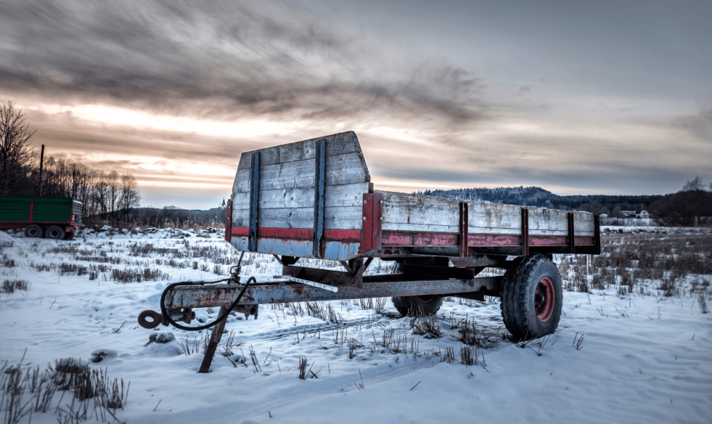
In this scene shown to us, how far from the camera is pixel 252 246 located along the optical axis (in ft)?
13.0

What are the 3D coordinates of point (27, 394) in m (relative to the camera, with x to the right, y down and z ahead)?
(-2.62, 1.45, 2.92)

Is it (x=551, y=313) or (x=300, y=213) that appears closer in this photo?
(x=300, y=213)

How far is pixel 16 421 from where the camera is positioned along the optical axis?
98.7 inches

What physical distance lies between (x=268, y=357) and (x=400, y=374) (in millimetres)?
1455

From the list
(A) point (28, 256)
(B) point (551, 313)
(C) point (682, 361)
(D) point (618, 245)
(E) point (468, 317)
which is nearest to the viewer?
(C) point (682, 361)

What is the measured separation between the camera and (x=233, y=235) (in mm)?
4250

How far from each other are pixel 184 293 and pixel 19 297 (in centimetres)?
569

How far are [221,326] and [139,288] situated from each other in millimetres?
4779

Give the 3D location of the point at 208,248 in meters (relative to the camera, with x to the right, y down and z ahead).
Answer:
(-6.90, 1.71, 17.14)

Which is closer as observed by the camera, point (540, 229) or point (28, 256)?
point (540, 229)

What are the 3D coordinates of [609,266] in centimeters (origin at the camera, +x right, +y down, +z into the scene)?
(919, 198, 1330)

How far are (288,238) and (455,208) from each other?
1733 millimetres

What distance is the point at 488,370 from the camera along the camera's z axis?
146 inches

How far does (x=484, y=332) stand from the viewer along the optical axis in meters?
5.29

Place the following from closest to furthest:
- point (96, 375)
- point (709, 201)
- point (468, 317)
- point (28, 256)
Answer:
point (96, 375) < point (468, 317) < point (28, 256) < point (709, 201)

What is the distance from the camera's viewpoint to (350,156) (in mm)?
3127

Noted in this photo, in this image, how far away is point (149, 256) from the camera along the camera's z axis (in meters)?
13.6

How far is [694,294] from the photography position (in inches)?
324

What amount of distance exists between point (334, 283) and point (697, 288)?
9.90 m

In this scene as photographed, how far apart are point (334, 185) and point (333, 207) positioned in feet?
0.65

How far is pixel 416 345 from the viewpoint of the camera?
15.0 feet

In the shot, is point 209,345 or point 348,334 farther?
point 348,334
